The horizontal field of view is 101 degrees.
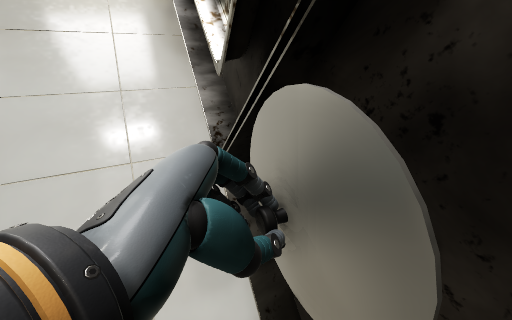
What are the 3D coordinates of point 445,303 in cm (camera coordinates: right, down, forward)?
(17.4, 13.2, 19.4)

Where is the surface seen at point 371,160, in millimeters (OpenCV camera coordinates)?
(62, 0, 114)

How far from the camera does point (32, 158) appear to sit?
0.712 m

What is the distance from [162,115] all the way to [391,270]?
956mm

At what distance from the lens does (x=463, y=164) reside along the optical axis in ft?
0.535

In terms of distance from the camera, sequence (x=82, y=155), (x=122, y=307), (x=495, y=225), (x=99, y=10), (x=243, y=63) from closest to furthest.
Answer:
(x=122, y=307)
(x=495, y=225)
(x=243, y=63)
(x=82, y=155)
(x=99, y=10)

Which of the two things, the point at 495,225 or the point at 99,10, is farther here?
the point at 99,10

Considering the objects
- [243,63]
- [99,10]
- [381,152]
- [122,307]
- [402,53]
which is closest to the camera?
[122,307]

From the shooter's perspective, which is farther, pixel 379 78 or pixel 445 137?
pixel 379 78

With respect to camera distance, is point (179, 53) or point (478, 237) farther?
point (179, 53)

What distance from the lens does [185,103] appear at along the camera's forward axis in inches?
37.79

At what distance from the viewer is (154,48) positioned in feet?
3.370

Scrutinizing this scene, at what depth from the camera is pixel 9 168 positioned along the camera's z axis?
684 millimetres

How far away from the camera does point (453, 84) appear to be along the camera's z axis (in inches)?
6.29

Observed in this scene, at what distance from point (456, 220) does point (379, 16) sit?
7.63 inches

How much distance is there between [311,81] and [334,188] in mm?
213

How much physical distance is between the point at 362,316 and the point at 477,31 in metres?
0.207

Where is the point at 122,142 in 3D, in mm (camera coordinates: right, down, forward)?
(-515, -68, 815)

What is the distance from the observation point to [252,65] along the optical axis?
1.539ft

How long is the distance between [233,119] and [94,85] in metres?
0.668

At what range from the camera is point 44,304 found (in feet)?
0.148

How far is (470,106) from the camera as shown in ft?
0.503

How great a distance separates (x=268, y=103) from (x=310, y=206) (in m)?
0.109
